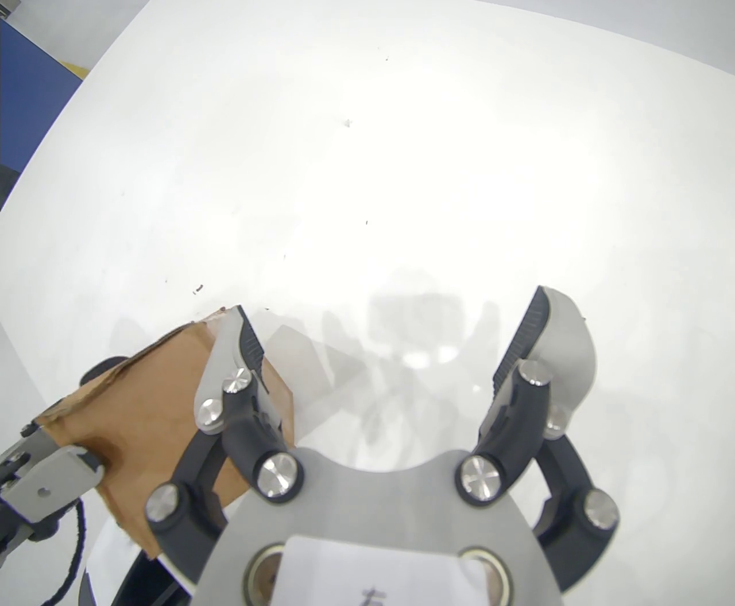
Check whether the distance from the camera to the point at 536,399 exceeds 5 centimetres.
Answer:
Yes
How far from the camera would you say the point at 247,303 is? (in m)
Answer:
0.24 metres
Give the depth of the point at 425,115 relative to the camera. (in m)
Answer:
0.24 metres
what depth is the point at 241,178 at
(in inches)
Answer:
11 inches
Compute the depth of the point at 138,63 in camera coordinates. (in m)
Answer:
0.37 metres
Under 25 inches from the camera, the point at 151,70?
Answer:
Yes
